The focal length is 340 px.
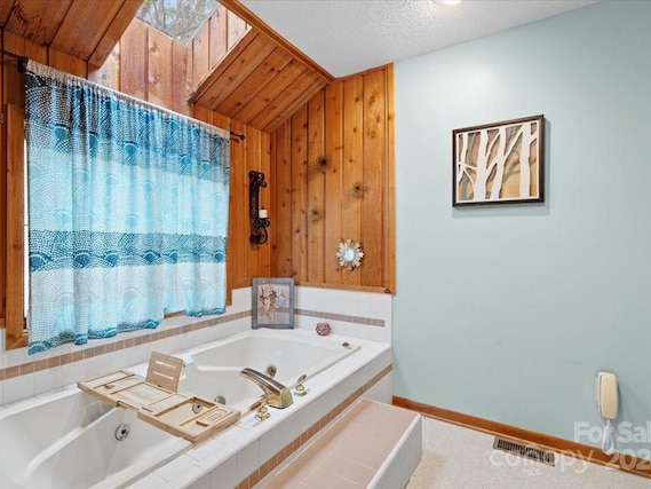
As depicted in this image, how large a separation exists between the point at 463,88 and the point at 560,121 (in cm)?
64

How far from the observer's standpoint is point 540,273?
6.93 ft

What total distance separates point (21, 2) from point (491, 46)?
2586 millimetres

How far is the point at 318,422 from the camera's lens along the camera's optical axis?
179 centimetres

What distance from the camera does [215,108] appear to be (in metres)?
2.60

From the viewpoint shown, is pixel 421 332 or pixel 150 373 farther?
pixel 421 332

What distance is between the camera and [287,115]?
9.95ft

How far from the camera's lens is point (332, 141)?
2879 mm

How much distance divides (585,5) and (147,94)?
8.84 feet

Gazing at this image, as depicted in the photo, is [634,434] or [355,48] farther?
[355,48]

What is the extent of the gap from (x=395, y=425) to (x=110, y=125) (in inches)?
90.8

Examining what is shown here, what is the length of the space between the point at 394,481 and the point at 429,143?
2.10 m

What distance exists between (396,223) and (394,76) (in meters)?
1.14

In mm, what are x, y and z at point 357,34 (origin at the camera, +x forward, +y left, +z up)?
(2246, -213, 1391)

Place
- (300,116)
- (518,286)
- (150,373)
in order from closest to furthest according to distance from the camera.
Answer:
(150,373)
(518,286)
(300,116)

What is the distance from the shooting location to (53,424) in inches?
63.4

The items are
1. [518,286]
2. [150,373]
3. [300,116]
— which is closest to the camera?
[150,373]

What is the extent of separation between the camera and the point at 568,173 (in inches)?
79.6

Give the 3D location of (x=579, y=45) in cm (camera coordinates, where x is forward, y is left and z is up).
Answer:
(198, -149, 117)

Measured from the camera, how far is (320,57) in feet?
8.31

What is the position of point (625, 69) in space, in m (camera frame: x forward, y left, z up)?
(1.88, -1.67, 0.98)

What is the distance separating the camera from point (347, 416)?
76.8 inches

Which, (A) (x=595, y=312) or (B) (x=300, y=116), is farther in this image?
(B) (x=300, y=116)
